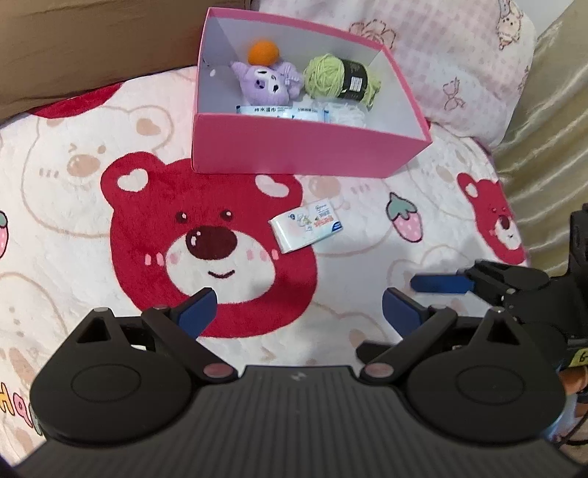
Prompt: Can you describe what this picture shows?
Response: A dark gripper reaches over a bear-and-strawberry patterned fabric where a small white and blue packet lies near an open pink box holding yarn, a purple toy and other items, with a second gripper at the right.

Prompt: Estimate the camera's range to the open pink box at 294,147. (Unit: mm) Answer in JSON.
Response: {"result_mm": 287}

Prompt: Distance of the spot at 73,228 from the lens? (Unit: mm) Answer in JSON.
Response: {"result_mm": 229}

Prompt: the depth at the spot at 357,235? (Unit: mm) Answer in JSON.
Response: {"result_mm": 350}

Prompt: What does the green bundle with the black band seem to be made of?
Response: Yarn

